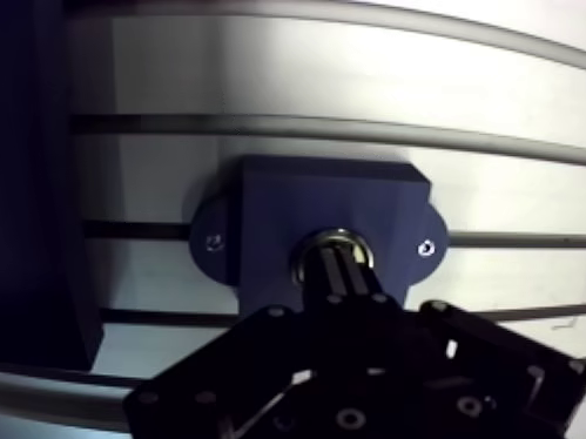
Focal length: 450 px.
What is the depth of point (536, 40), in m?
0.168
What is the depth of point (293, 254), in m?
0.178
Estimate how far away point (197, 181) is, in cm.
19.1
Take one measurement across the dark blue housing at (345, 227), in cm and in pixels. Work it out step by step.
Real size ≈ 11.3 cm
Edge pixels: (190, 240), (442, 219)
Size in pixels = √((442 - 190)² + (240 - 219)²) = 253 px
